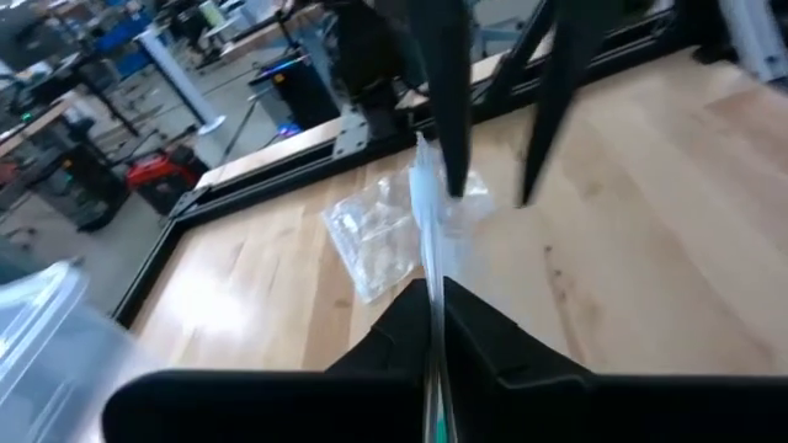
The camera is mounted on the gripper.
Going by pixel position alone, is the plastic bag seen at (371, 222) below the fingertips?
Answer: no
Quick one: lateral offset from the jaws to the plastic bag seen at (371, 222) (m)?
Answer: left 0.040
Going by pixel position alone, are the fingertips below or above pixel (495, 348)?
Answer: above
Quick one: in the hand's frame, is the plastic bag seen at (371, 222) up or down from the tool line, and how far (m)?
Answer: down 0.094
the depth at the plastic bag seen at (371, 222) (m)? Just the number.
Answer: 0.444
